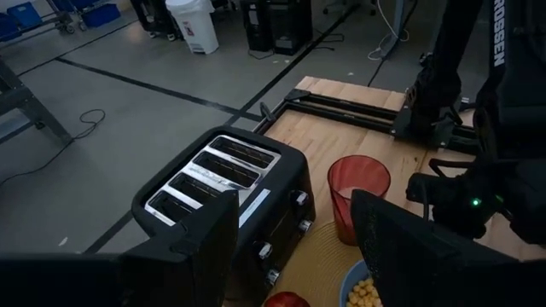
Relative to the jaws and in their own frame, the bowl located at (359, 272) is 4.6 in to the right, 10.0 in down and 9.3 in forward.
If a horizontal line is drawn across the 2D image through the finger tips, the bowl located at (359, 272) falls below it.
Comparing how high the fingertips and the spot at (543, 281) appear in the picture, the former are higher.
